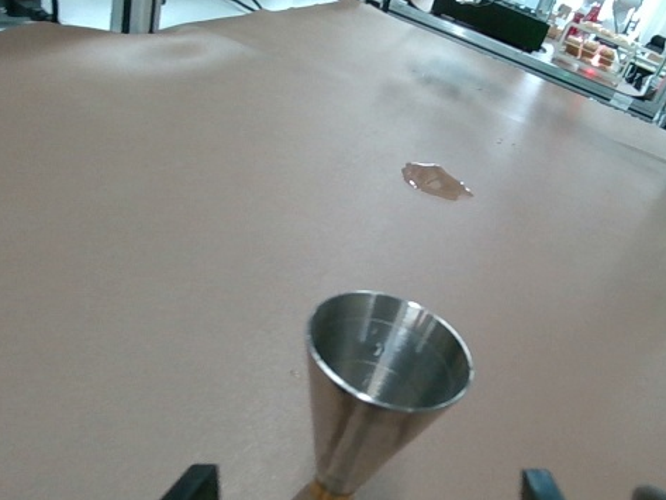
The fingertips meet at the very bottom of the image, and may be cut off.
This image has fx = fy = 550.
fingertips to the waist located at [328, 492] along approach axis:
0.5 in
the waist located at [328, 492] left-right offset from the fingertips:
left 0.6 in
